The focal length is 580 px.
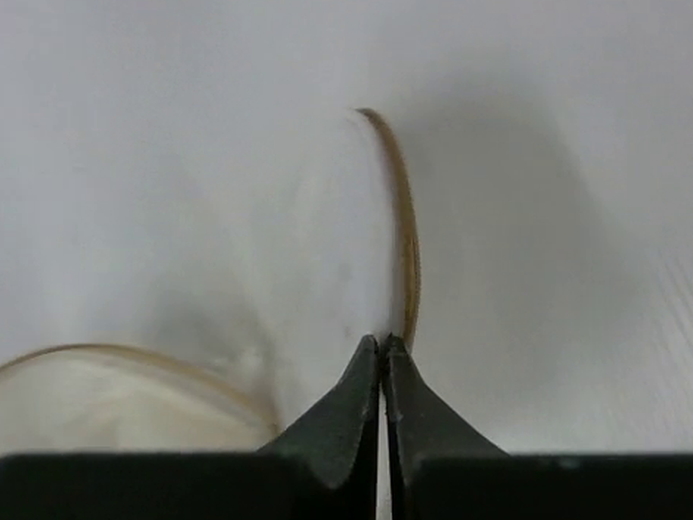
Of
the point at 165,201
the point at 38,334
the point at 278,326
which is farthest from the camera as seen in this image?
the point at 38,334

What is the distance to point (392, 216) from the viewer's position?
0.272 m

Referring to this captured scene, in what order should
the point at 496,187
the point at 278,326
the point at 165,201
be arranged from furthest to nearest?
the point at 165,201, the point at 278,326, the point at 496,187

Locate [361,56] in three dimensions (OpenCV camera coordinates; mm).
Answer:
(8, -102, 290)

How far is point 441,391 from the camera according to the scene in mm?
259

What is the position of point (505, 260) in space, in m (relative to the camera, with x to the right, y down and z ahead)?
(0.071, 0.000, 0.250)

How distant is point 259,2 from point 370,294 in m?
0.175

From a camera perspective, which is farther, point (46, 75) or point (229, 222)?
point (46, 75)

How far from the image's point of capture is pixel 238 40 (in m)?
0.325

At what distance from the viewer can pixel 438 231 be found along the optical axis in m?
0.265

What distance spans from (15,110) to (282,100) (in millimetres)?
219

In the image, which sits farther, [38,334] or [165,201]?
[38,334]

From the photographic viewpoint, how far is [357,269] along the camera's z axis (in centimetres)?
28.0

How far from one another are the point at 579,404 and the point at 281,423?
0.476 feet

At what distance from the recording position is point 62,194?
0.382 m

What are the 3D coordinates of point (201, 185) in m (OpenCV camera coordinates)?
(-0.080, -0.041, 0.330)

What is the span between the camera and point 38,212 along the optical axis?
1.283 feet

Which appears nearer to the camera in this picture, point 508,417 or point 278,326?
point 508,417

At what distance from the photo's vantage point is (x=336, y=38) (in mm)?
297

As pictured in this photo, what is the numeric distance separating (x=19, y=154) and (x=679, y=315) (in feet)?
1.346

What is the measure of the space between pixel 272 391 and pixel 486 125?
0.169m

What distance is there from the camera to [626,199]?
0.752 feet

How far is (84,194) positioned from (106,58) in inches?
3.43
